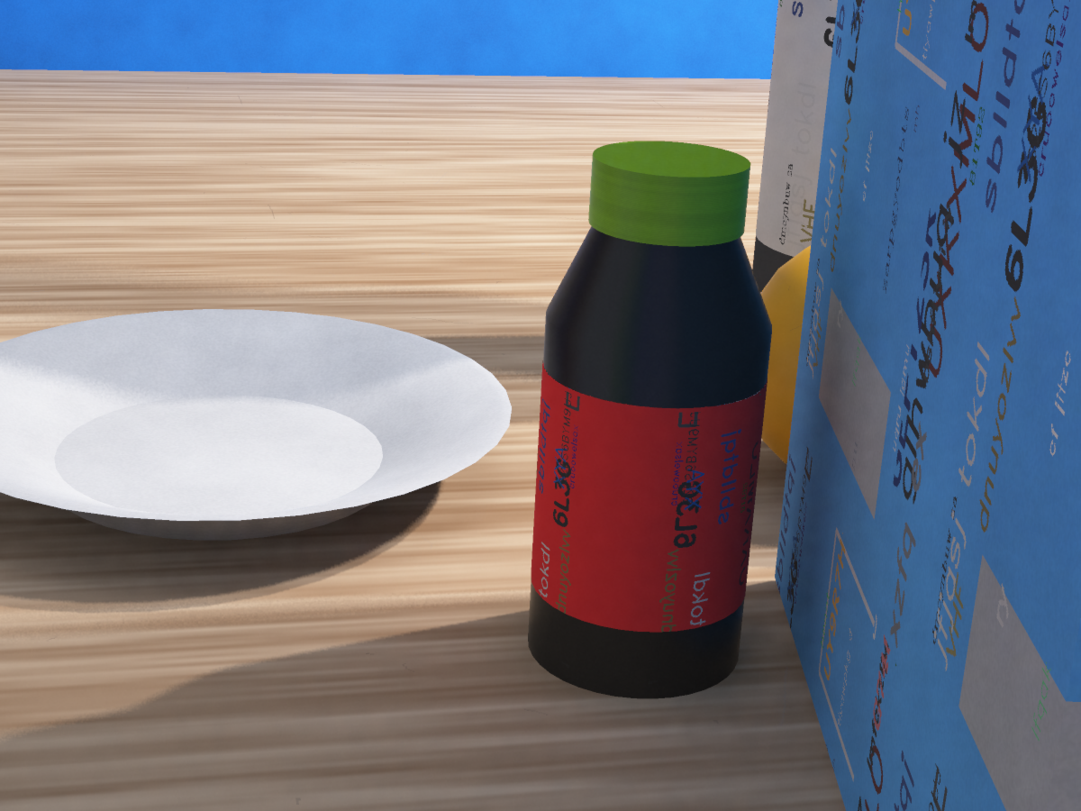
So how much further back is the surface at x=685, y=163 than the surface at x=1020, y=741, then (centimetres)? 11.4
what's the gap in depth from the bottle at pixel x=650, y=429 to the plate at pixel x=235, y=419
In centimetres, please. 13.8
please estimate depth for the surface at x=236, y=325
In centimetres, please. 50.4
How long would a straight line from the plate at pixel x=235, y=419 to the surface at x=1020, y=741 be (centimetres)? 29.0
